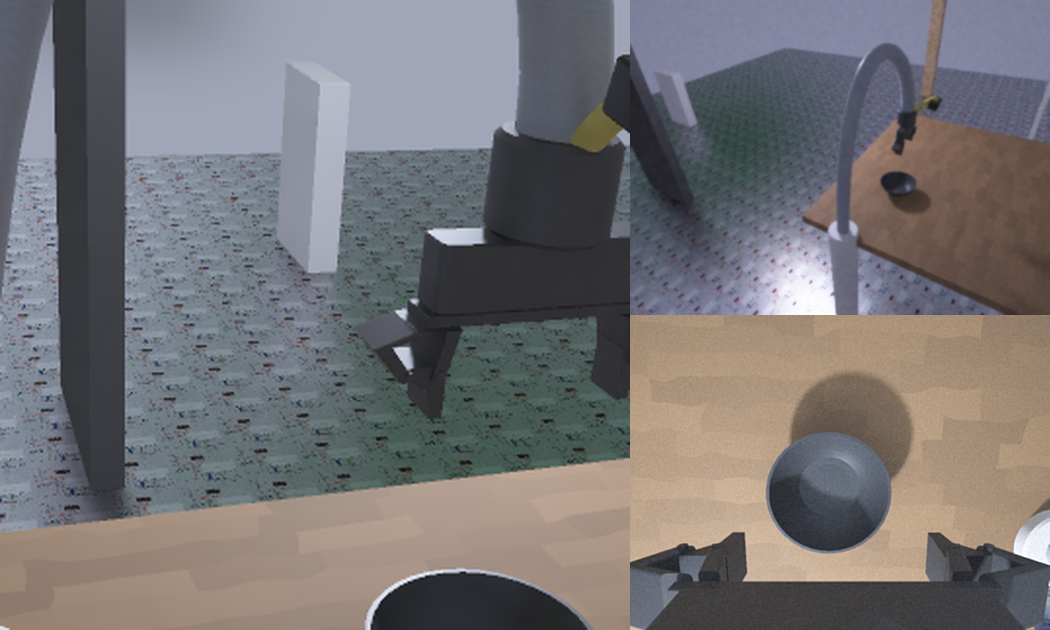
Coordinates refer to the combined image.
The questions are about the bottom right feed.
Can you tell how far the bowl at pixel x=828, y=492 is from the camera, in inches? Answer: 13.5 in.
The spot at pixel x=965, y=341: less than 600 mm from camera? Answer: Yes.
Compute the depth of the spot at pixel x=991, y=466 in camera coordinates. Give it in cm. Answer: 34.7 cm.
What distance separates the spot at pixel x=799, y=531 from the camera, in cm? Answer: 32.8 cm.
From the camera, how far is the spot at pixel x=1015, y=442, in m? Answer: 0.343 m.
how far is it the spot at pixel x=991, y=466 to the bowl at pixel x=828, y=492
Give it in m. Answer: 0.189 m.
